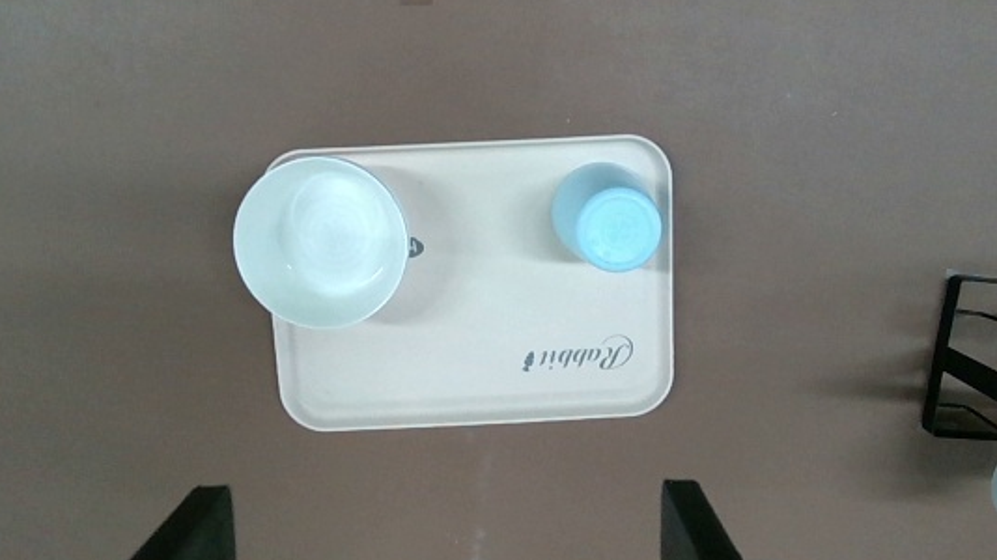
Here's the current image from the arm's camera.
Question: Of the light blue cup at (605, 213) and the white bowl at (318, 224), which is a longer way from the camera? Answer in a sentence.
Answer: The white bowl is farther.

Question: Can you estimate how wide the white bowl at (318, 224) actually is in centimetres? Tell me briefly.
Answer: Probably around 11.9 cm.

